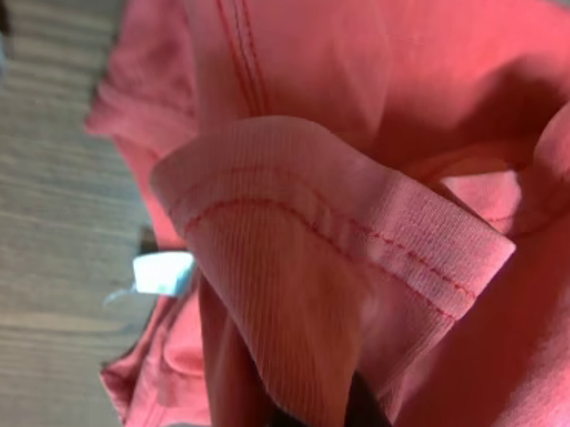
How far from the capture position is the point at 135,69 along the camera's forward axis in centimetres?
18.3

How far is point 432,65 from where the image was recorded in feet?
0.583

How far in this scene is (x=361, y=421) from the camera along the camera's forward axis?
0.069 meters

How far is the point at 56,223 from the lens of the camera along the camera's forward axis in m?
0.232

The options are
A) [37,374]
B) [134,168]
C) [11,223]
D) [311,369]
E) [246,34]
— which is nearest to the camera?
[311,369]

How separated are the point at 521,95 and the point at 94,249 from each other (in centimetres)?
19.8

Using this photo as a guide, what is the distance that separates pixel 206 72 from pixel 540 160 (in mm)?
127

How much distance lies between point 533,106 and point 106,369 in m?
0.264

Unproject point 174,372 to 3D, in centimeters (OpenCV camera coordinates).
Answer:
(-5.4, 7.9, 25.2)

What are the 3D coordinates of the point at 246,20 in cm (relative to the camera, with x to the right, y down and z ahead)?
(-1.2, -6.2, 16.1)

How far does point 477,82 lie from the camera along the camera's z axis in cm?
18.2

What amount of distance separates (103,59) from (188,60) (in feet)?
0.100

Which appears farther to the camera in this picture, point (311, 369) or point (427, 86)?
point (427, 86)

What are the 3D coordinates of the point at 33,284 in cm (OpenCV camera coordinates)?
(-12.3, 3.5, 25.7)

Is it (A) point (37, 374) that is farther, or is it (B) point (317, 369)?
(A) point (37, 374)

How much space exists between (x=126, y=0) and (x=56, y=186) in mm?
88

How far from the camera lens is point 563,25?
168mm

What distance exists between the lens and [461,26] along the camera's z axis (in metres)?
0.171

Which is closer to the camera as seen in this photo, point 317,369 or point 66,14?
point 317,369

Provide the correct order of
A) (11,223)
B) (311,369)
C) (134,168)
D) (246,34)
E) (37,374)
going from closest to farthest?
1. (311,369)
2. (246,34)
3. (134,168)
4. (11,223)
5. (37,374)

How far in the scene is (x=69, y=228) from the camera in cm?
23.4

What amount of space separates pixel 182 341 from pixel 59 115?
0.112 meters

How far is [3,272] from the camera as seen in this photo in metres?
0.252
